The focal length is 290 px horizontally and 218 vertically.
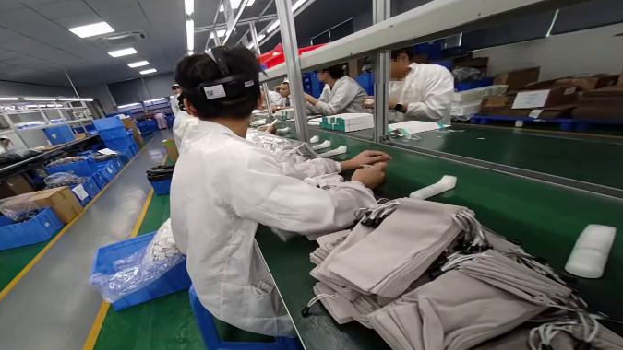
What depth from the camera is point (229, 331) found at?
109.9 cm

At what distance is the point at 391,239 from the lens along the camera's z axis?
0.444 meters

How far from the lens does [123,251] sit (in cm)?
151.3

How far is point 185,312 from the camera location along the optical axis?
4.104 ft

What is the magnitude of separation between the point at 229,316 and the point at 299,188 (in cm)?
55.1

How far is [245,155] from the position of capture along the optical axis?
554mm

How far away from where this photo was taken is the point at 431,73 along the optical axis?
1.957 m

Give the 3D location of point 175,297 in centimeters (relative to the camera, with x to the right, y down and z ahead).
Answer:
(-70.9, 87.2, 134.2)

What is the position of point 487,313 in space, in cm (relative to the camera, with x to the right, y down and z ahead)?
(18.0, 19.6, 33.7)

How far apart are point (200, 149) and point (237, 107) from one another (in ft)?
0.554

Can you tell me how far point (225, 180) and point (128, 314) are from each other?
4.413 feet

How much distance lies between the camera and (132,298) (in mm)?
1251

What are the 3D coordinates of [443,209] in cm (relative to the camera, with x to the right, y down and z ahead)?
(15.9, 6.2, 41.7)

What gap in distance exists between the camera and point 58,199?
8.588 feet

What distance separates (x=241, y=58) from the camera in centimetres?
61.9

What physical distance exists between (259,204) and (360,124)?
129.8 cm
